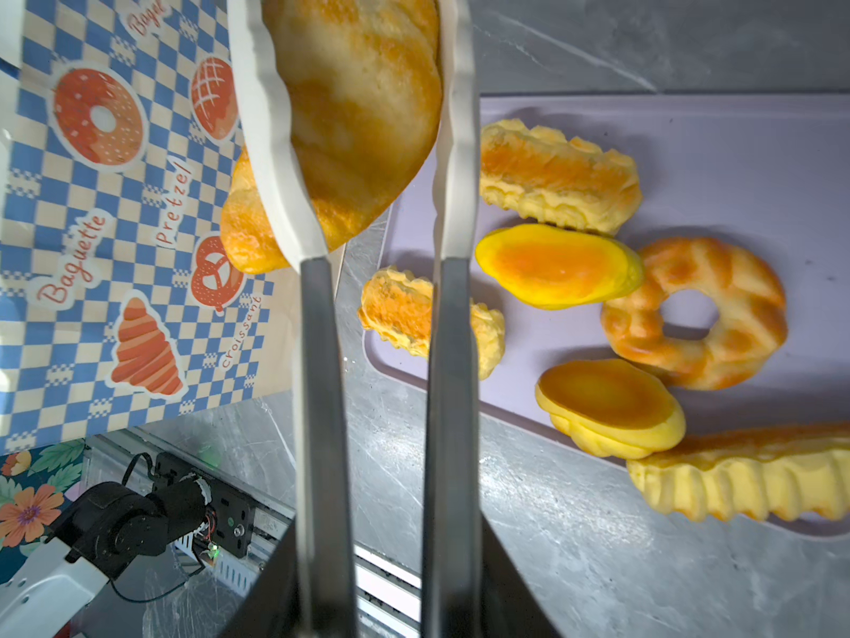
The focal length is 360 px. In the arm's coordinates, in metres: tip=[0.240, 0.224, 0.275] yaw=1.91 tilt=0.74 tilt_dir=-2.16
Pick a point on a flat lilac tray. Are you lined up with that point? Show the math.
Flat lilac tray: at (764, 166)
Where the gripper would land if lowered straight down: (523, 396)
Gap right in the picture ~ 0.170 m
Gap up in the picture ~ 0.161 m
Picture right, in the arm's axes = (cos(yaw), sin(yaw)) = (cos(1.91), sin(1.91)) = (-0.333, 0.943)
Picture up, in the arm's axes = (-sin(yaw), cos(yaw)) = (-0.943, -0.333)
Move = gap right * picture right + gap up * picture up = 0.170 * (-0.333, 0.943) + 0.161 * (-0.943, -0.333) = (-0.208, 0.107) m
New position = tip + move = (0.240, 0.224) + (-0.208, 0.107) = (0.032, 0.331) m
Length of the move = sqrt((-0.208)**2 + 0.107**2) = 0.234 m
Lined up (within 0.02 m)? 0.234 >= 0.02, so no
